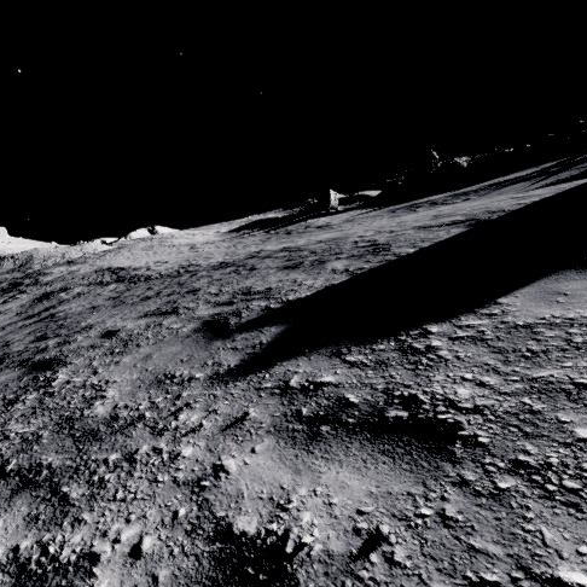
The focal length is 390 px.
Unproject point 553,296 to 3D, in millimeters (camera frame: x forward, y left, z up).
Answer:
(3231, -2165, -27)

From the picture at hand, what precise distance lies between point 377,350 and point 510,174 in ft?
116

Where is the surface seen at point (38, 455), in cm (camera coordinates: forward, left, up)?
(272, 182, -116)

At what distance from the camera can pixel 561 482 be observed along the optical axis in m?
1.46

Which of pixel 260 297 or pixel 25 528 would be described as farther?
pixel 260 297

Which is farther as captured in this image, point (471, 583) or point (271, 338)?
point (271, 338)

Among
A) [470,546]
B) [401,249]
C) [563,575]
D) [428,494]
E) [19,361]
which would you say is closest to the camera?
[563,575]

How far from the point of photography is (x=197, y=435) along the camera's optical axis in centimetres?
247

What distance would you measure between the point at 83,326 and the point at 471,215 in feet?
30.6

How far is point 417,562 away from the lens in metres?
1.29

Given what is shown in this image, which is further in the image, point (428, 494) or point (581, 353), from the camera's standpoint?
point (581, 353)

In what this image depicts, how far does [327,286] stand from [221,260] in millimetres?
13377

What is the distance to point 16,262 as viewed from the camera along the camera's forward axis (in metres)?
49.3

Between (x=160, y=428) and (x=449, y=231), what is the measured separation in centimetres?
727

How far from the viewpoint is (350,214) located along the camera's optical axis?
36450mm

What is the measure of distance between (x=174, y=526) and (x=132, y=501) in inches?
14.9

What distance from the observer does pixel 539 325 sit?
2781 millimetres

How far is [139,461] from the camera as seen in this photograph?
7.63 ft

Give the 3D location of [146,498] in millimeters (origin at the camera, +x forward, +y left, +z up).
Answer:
(1971, 756, -1055)

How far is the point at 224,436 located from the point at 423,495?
1.26 metres

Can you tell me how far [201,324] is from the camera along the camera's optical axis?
541cm

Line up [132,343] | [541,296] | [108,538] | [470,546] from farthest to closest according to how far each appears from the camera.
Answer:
[132,343] > [541,296] > [108,538] > [470,546]

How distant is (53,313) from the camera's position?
12589mm
